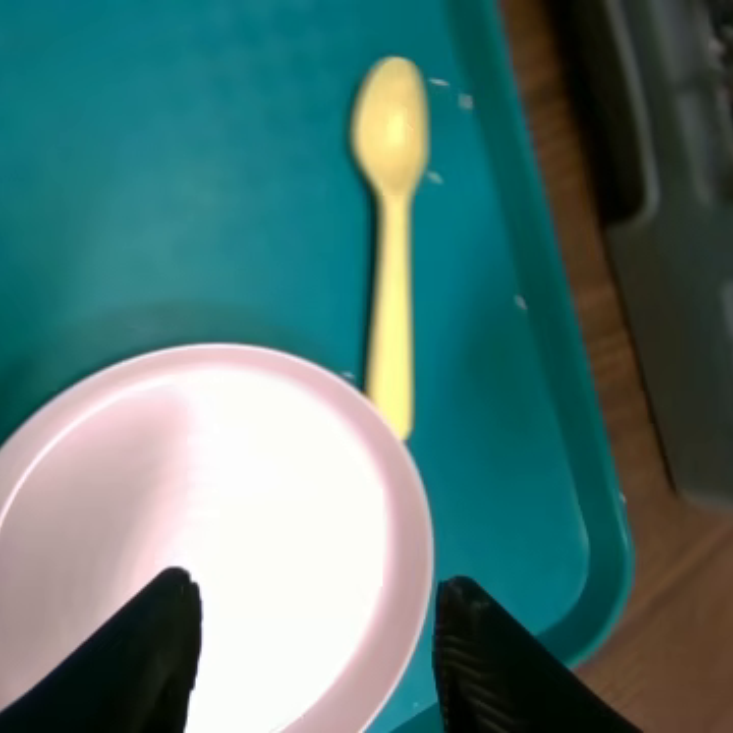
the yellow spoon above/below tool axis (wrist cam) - 3.7 centimetres up
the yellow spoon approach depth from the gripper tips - 21.3 centimetres
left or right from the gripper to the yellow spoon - Right
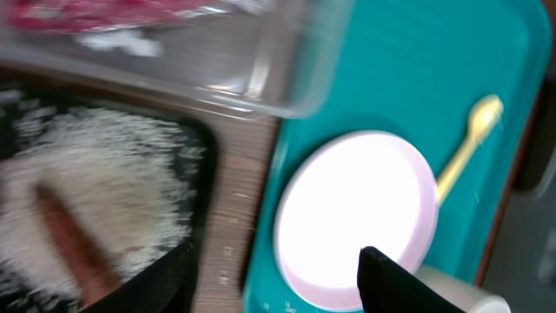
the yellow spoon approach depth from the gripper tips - 24.3 centimetres
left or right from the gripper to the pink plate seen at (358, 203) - Right
